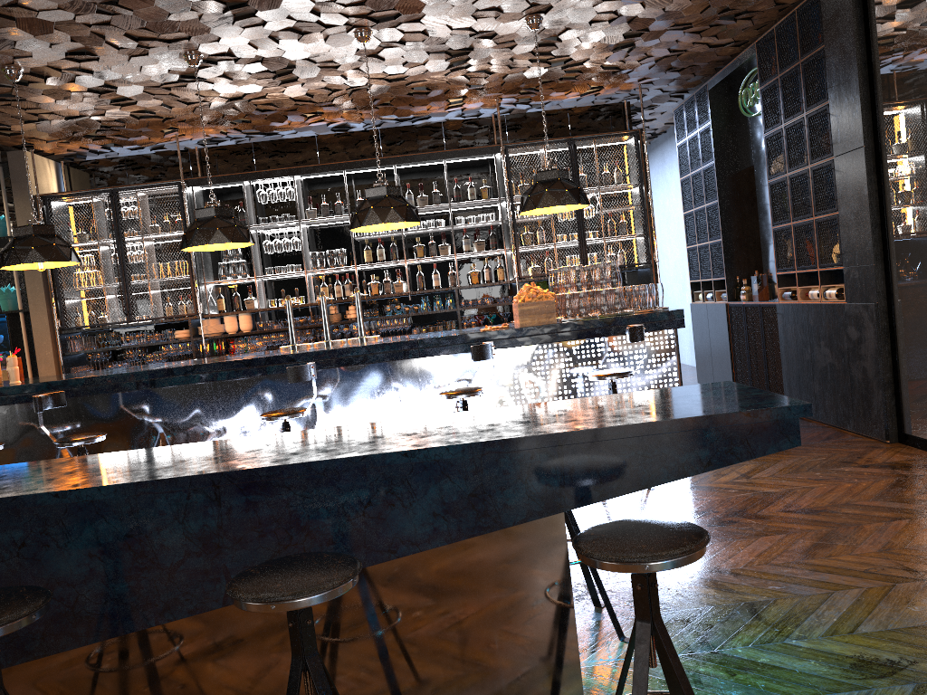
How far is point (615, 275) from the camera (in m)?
6.22
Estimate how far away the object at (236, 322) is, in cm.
903.7
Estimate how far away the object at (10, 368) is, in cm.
641.5
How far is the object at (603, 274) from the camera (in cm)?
627.0
